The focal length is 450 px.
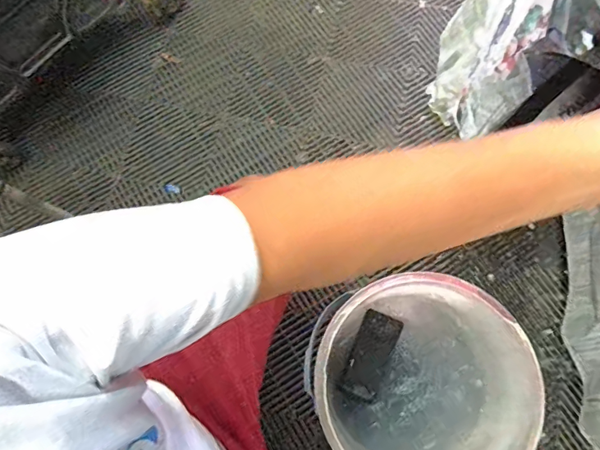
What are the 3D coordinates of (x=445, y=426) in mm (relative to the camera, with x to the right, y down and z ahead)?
(233, 323, 716)

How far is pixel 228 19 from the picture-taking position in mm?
1122

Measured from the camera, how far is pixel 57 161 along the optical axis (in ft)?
3.317

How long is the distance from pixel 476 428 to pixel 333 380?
0.765ft

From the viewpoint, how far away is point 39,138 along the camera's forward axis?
1.000m

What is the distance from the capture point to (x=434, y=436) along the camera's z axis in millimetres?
710

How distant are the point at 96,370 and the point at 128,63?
3.295 ft

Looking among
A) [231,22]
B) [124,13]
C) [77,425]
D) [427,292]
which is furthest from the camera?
[231,22]

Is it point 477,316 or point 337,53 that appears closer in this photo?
point 477,316

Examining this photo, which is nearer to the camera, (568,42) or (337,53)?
(568,42)

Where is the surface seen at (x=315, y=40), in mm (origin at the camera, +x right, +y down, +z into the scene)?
(38, -446, 1076)

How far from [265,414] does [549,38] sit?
29.82 inches

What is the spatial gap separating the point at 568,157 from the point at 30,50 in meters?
1.018

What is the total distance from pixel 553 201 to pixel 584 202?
0.017 metres

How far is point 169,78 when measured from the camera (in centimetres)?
107.7

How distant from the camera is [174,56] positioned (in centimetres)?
108.6

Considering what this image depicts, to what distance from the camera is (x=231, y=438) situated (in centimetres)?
58.6

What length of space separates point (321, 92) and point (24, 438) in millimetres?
963

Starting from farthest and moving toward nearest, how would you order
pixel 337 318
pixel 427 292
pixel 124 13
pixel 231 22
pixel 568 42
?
pixel 231 22
pixel 124 13
pixel 427 292
pixel 337 318
pixel 568 42

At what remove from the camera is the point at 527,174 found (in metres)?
0.244

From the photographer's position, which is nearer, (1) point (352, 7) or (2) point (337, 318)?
(2) point (337, 318)

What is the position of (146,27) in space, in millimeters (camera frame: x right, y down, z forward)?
(-369, -475, 1070)

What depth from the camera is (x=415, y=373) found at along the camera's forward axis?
74.2cm
